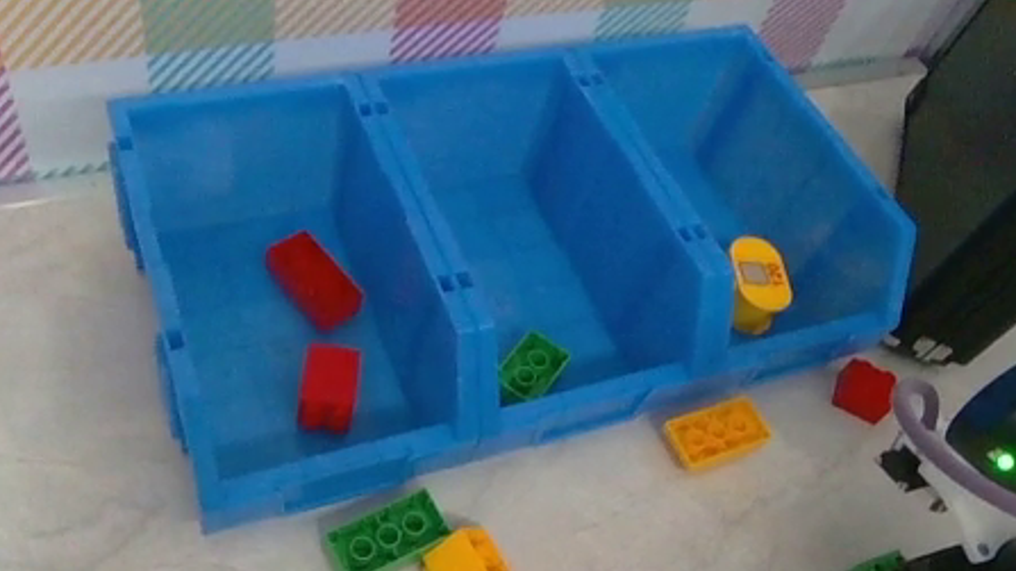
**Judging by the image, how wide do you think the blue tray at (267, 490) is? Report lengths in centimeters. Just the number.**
25

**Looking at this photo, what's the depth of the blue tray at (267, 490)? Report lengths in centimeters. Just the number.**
45

